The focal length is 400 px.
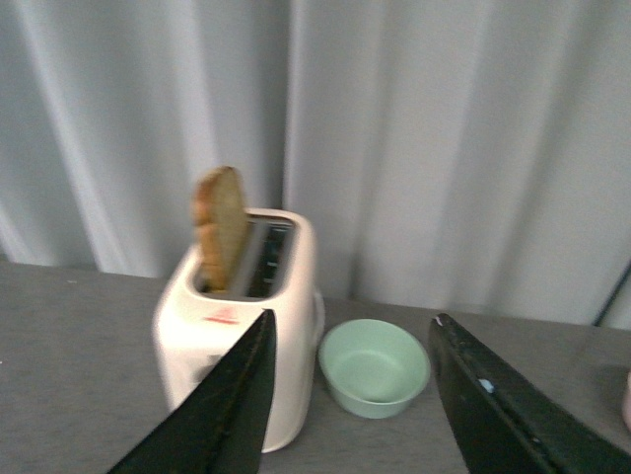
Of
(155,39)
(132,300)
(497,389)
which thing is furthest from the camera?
(132,300)

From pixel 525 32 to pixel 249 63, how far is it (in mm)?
287

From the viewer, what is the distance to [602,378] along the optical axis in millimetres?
499

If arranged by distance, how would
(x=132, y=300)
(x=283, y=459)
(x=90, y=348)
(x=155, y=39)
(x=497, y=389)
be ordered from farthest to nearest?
(x=132, y=300)
(x=90, y=348)
(x=155, y=39)
(x=283, y=459)
(x=497, y=389)

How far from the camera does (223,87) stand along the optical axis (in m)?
0.431

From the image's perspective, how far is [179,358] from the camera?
1.042 ft

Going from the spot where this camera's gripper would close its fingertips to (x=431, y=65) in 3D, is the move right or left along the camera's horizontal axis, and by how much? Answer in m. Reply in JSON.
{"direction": "right", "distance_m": 0.115}

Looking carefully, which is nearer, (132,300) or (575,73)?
(575,73)

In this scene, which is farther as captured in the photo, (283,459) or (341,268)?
(341,268)

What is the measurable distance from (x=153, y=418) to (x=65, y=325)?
0.706 feet

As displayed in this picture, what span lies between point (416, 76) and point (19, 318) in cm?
60.3

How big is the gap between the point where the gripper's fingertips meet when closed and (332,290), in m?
0.517

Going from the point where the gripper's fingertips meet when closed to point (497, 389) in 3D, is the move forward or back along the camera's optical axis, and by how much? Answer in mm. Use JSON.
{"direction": "back", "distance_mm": 31}

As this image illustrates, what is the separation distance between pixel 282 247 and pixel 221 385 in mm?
354

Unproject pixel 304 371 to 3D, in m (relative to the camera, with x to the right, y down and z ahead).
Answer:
(-0.011, 0.127, 0.387)

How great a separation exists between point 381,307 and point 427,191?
19.6 cm

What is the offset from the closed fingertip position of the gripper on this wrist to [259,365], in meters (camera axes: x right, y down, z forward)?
(-0.020, 0.004, -0.021)

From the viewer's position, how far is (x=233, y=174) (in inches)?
16.07

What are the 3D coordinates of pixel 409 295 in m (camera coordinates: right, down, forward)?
(0.141, 0.079, 0.588)

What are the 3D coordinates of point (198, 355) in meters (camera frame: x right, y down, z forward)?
(-0.092, 0.089, 0.309)

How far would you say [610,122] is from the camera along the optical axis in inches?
17.10

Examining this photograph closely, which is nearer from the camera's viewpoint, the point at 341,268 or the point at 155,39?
the point at 155,39

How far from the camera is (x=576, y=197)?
18.98 inches

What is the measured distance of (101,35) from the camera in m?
0.439

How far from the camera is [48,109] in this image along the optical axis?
18.97 inches

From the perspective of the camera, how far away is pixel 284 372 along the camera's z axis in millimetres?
332

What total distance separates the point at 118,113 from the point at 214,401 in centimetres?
51.5
